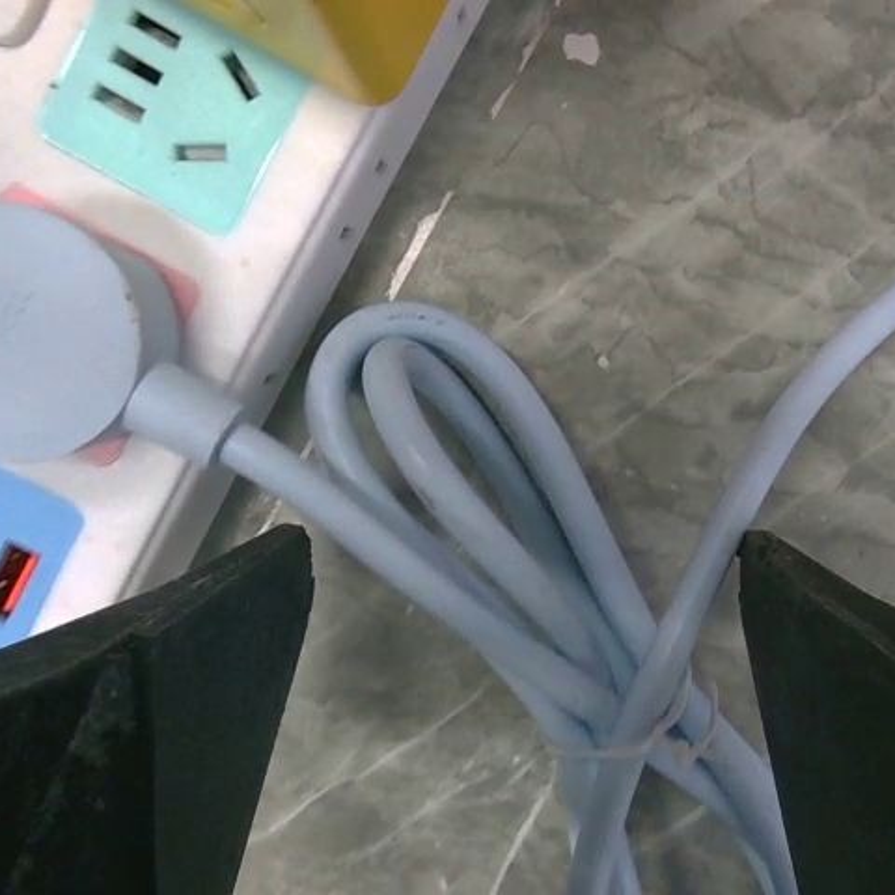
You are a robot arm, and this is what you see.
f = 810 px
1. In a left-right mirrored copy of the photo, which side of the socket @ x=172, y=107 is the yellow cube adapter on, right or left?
Left.
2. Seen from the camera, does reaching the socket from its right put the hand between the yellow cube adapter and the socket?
Yes.
